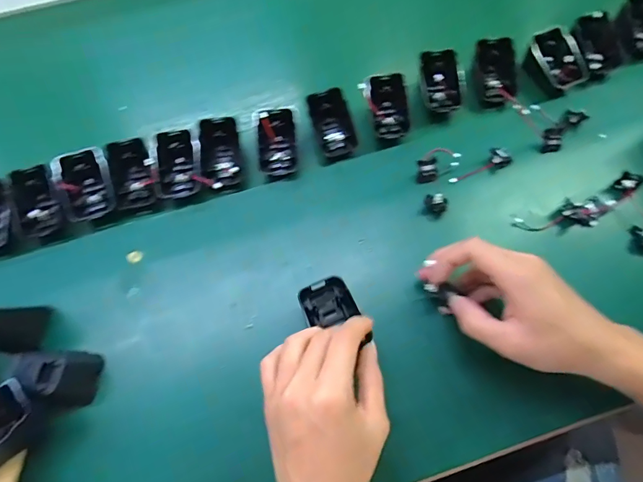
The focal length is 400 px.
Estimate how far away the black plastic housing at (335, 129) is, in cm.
44.2
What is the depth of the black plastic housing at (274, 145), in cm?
42.9
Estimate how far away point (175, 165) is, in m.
0.40
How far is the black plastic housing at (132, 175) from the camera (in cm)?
41.9
